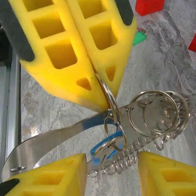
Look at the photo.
| the green key at <138, 38> ↔ the spot at <150, 187> distance | 31.9 centimetres. |
| the green key at <138, 38> range from camera | 33.7 centimetres. |
| the spot at <52, 104> observed depth | 26.8 centimetres. |
| the spot at <172, 193> distance to camera | 5.4 centimetres. |
